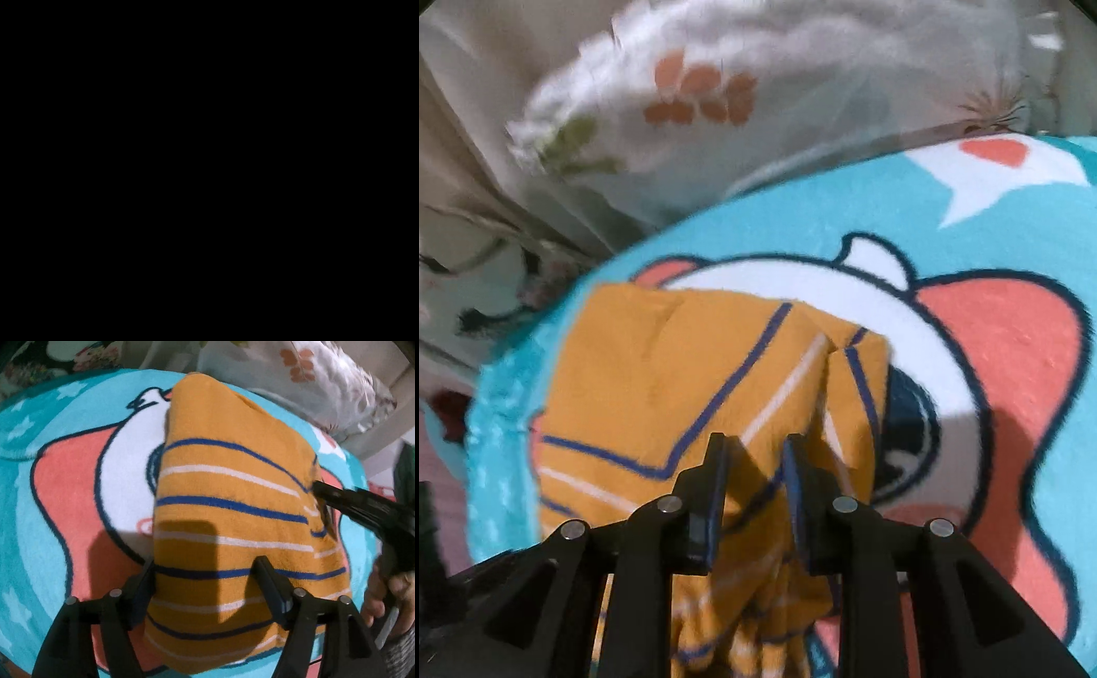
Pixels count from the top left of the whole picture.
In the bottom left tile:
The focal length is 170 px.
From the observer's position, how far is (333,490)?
0.140 metres

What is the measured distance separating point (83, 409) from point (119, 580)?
0.213 m

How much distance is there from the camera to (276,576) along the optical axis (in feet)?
0.271

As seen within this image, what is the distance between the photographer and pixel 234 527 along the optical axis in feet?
0.320

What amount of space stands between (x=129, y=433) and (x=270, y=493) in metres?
0.154

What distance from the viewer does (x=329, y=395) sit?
0.208 m

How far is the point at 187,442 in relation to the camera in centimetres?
10.6

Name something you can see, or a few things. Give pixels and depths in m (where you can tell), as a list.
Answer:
- turquoise cartoon blanket [25,501]
- orange striped garment [227,517]: 0.097 m
- pale floral pillow [307,367]

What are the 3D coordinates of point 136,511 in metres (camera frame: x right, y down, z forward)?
(-0.062, 0.001, 0.139)

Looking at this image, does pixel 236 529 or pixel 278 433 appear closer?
pixel 236 529

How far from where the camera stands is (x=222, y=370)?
0.224m

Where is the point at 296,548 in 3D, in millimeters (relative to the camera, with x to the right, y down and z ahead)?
(70, 29, 116)

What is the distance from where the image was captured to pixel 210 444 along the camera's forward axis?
10.6 cm

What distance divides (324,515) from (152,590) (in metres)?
0.178

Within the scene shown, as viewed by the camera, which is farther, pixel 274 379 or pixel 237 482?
pixel 274 379

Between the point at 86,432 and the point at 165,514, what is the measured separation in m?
0.153

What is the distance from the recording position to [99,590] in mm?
108

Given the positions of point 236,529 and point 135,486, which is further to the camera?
point 135,486
